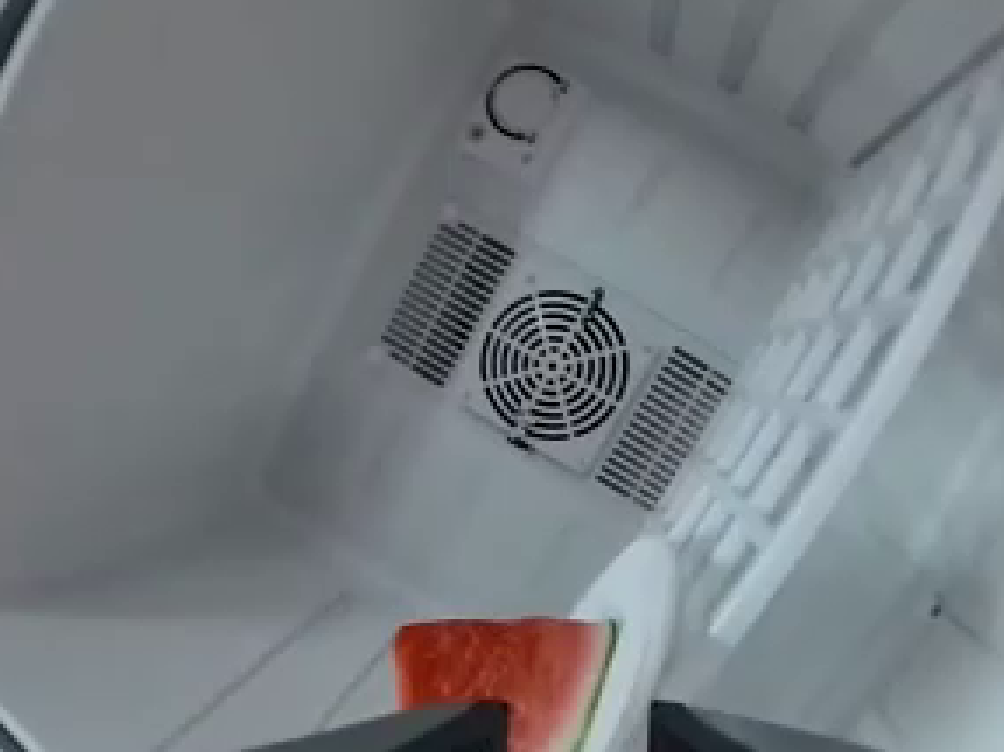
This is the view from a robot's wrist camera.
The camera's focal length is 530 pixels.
The round fan vent near (557,362) has a width of 8 centimeters.
